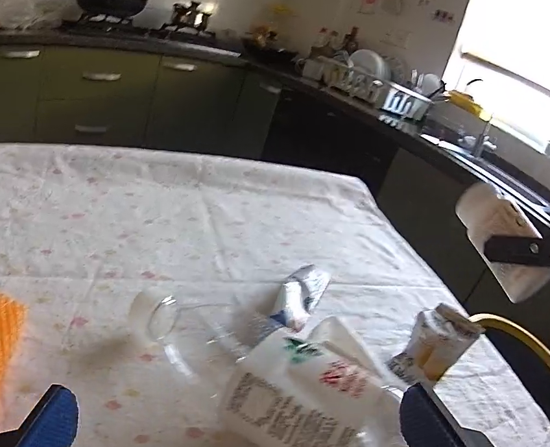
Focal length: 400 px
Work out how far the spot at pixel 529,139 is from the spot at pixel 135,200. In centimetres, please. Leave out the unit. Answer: 145.9
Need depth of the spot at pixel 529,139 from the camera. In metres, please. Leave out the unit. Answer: 1.278
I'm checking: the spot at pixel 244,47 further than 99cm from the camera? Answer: yes
